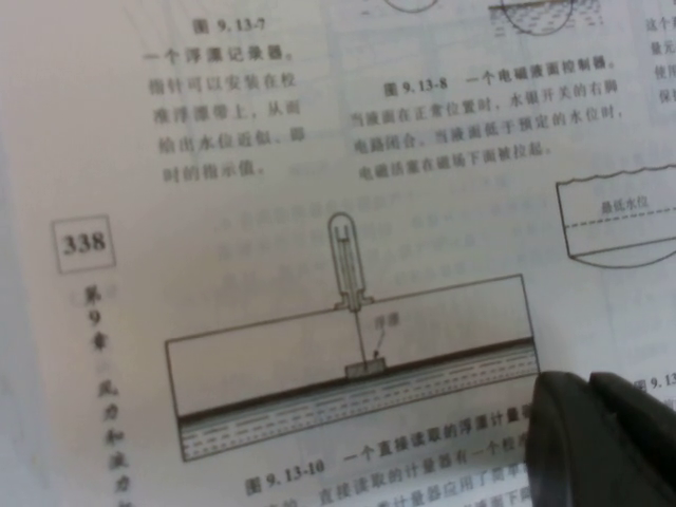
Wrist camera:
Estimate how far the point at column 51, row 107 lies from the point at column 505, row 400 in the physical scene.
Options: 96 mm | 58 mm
96 mm
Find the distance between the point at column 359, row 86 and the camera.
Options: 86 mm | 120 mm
120 mm
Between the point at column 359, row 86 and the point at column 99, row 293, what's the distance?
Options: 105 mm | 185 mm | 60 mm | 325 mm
60 mm
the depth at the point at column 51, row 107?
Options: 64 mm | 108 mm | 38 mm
108 mm
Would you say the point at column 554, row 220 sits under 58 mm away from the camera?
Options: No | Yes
No
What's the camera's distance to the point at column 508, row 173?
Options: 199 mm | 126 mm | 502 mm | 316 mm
126 mm
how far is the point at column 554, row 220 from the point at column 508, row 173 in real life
13 mm.
